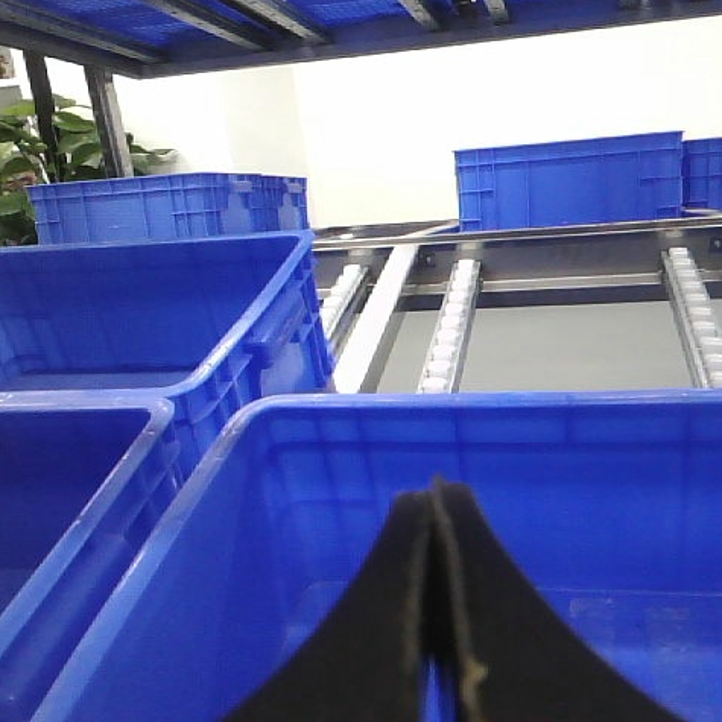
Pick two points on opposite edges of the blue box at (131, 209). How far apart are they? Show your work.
Real span ~ 59.9 cm
Opposite edges: (36, 217), (304, 197)
Span in the image = sqrt((304 - 36)**2 + (217 - 197)**2) = 269 px
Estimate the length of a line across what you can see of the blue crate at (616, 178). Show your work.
Real span ~ 40.1 cm
Opposite edges: (458, 191), (680, 174)
Span in the image = sqrt((680 - 458)**2 + (191 - 174)**2) = 223 px
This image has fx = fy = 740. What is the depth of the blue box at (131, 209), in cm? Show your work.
Distance from the camera = focal length * real span / span in the image = 740 * 59.9 / 269 = 164.8 cm
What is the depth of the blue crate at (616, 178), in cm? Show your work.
Distance from the camera = focal length * real span / span in the image = 740 * 40.1 / 223 = 133.1 cm
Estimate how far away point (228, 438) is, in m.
0.461
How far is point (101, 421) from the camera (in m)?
0.512
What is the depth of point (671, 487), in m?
0.463
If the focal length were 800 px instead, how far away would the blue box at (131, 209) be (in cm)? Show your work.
Distance from the camera = focal length * real span / span in the image = 800 * 59.9 / 269 = 178.1 cm
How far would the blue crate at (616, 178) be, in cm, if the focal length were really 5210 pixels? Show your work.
Distance from the camera = focal length * real span / span in the image = 5210 * 40.1 / 223 = 936.9 cm
